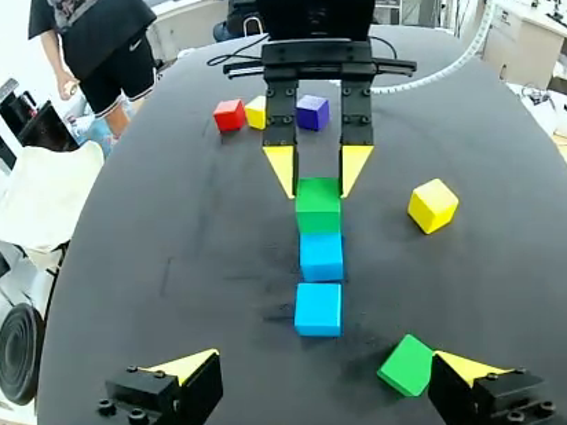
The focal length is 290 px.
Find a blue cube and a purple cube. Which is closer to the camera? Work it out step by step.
Blue cube: at (318, 301), depth ≈ 19.1 cm
Purple cube: at (313, 109), depth ≈ 30.0 cm
Comparison: 19.1 < 30.0
Closer: blue cube
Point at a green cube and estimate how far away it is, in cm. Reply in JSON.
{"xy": [403, 370], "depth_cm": 16.4}
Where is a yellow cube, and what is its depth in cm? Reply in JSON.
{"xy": [435, 202], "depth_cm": 22.4}
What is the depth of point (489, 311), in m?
0.206
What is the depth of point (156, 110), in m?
0.404
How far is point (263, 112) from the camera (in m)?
0.308
